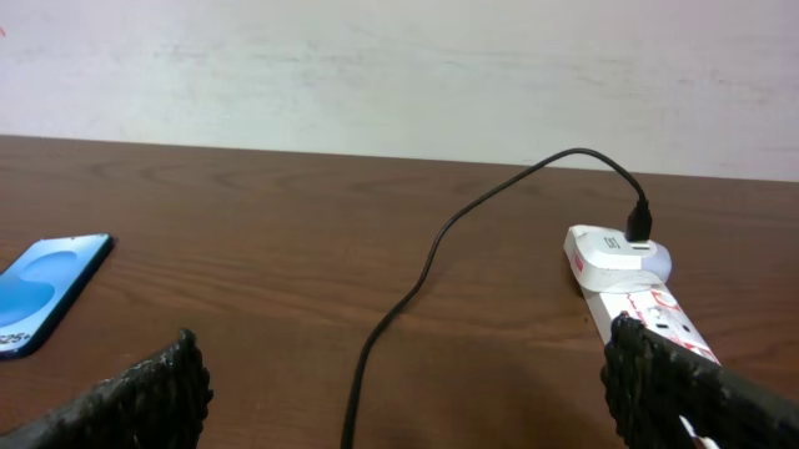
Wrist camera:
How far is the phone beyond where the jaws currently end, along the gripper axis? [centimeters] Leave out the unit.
23.2

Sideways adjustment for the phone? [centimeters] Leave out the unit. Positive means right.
-31.9

